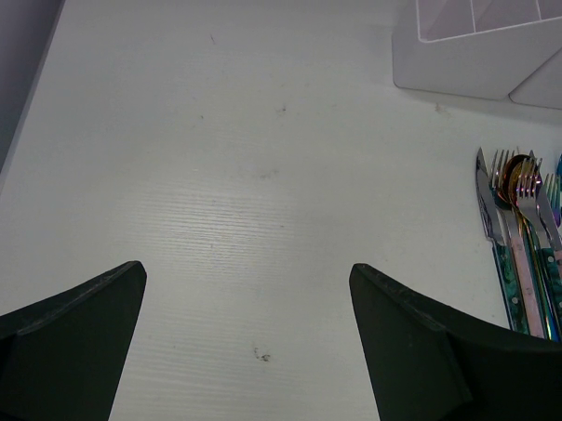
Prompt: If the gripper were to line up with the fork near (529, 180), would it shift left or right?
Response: To reach the fork near (529, 180), the hand has to go right.

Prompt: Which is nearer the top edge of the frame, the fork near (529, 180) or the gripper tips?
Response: The fork near (529, 180) is nearer the top of the frame than the gripper tips.

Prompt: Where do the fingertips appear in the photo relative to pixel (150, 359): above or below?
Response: The fingertips appear above pixel (150, 359) in the photo.

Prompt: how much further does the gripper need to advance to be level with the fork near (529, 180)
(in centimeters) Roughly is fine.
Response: The approach-axis offset between the TCP and the fork near (529, 180) is 21 cm.

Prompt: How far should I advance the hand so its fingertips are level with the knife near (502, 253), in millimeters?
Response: Only counting the approach direction, the knife near (502, 253) is forward of the fingertip plane by 138 mm.

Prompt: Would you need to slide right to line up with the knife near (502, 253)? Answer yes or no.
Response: yes

